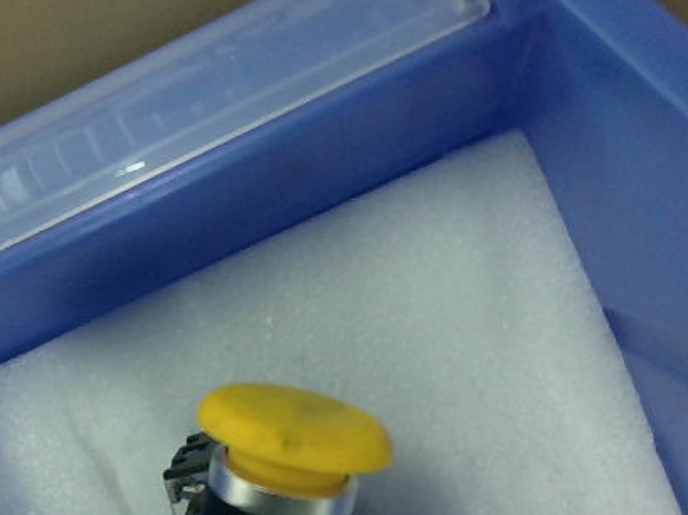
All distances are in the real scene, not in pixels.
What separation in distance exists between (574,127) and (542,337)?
2.28 inches

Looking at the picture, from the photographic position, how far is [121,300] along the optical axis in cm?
19.3

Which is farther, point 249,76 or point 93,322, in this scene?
point 93,322

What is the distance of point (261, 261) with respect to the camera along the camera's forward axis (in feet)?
0.646

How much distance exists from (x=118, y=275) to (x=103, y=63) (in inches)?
2.81

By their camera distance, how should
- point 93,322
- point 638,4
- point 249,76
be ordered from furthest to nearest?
1. point 93,322
2. point 249,76
3. point 638,4

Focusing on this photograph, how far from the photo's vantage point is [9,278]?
160 millimetres

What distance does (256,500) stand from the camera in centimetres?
13.9

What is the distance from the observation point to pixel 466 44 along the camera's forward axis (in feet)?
0.527

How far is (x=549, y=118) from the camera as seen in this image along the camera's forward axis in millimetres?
180

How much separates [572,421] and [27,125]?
15.2 cm

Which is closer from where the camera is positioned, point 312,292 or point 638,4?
point 638,4

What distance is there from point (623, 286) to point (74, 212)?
4.83 inches

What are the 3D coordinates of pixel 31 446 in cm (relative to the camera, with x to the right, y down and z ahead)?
(-8.1, 4.9, 19.5)

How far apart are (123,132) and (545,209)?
105 millimetres

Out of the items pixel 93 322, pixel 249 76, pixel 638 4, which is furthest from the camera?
pixel 93 322

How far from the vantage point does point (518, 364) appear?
0.664 feet

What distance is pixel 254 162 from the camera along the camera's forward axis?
0.162 metres

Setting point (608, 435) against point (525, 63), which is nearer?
point (525, 63)

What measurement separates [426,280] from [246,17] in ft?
0.253

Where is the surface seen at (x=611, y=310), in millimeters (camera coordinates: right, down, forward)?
(65, 13, 198)

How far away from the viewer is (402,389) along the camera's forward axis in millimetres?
201

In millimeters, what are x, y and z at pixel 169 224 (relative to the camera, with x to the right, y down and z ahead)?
(-38, -7, 169)
